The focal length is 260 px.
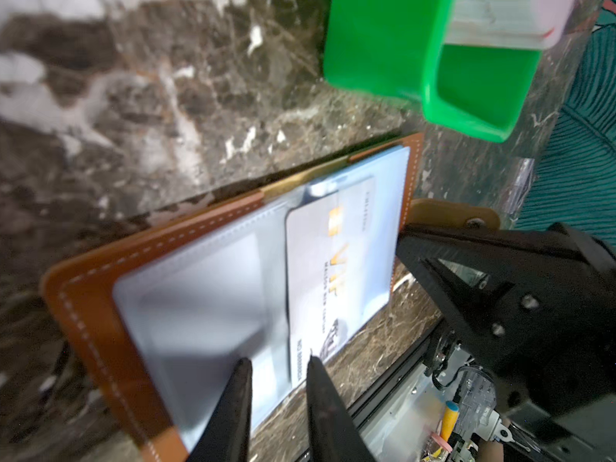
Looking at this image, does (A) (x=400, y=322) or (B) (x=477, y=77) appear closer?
(B) (x=477, y=77)

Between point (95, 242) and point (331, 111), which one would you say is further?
point (331, 111)

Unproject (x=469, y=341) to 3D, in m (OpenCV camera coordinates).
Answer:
(0.088, 0.057, 0.158)

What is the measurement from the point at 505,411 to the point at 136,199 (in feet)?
0.598

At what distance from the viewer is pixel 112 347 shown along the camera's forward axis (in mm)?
63

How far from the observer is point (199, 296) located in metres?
0.074

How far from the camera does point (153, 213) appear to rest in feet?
0.210

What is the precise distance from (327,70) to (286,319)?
87mm

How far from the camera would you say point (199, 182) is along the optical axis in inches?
2.77

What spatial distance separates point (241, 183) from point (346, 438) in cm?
6.9

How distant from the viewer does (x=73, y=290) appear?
54 millimetres

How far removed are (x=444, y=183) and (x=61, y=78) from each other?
22.2 cm

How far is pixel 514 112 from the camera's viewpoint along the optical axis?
0.400 feet

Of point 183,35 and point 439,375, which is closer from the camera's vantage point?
point 183,35

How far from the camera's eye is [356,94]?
10.6cm

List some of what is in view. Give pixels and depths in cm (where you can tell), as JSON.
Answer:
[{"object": "clear sleeve", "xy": [202, 304]}, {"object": "green tray", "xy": [386, 52], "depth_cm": 6.7}, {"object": "card holder", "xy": [94, 288], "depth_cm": 5.7}]

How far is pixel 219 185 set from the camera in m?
0.075

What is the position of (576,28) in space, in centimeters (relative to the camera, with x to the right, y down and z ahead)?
(32.2, -23.0, 35.2)
